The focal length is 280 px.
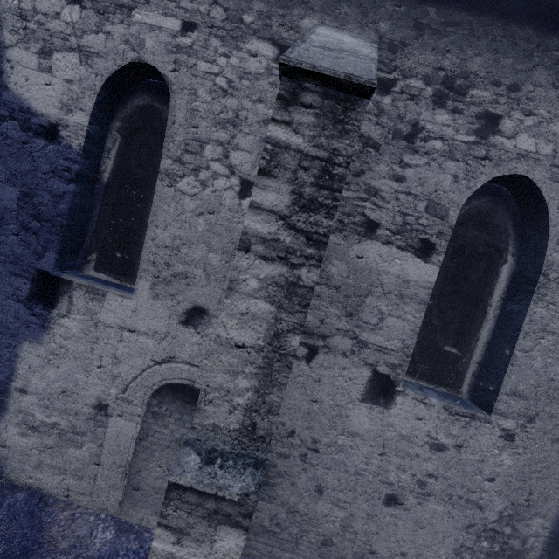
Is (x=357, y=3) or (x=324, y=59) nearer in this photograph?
(x=324, y=59)

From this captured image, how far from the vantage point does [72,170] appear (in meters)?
3.27

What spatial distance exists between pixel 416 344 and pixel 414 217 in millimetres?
1636

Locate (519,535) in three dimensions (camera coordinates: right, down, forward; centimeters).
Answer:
(286, 305, 333)

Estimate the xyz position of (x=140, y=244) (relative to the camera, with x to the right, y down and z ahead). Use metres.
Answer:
(-1.81, -0.46, 3.63)

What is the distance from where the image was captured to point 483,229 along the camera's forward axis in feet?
11.4

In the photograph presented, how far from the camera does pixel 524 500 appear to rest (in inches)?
130

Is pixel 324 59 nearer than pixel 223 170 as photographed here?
Yes

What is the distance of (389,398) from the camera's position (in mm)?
3287

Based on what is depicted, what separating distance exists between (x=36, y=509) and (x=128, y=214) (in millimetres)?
3770

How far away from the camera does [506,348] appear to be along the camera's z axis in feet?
10.8

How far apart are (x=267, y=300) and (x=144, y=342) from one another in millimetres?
2132

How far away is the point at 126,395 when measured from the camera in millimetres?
3436

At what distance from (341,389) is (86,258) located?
12.0ft

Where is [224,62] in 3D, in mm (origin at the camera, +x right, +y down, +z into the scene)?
(-617, -2415, 3109)

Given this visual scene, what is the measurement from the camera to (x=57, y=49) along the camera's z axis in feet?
10.4

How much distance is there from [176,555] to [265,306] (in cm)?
181

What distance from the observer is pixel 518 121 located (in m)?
3.01

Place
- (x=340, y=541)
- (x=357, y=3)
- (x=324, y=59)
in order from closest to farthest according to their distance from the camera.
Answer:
(x=324, y=59), (x=357, y=3), (x=340, y=541)

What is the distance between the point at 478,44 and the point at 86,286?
515cm

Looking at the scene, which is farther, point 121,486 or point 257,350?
point 121,486

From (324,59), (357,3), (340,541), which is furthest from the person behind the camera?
(340,541)

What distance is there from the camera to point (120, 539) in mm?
3328
